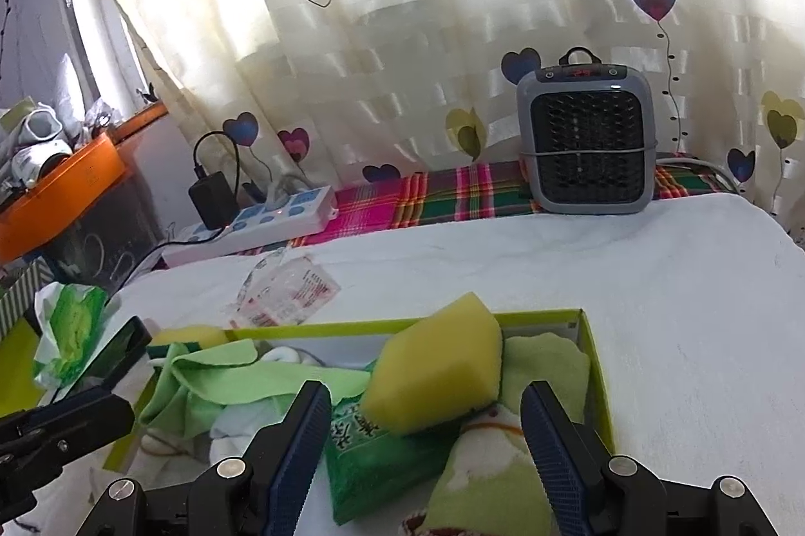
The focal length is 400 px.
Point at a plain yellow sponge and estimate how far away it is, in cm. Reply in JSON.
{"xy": [438, 366], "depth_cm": 14.8}
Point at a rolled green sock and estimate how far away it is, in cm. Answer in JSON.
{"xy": [483, 488], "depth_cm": 11.6}
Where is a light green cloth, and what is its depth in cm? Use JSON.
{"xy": [232, 372], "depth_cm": 18.3}
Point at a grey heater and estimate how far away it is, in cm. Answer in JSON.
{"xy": [590, 141], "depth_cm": 27.8}
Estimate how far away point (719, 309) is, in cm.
19.6
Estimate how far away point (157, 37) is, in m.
0.322
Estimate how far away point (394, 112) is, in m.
0.410
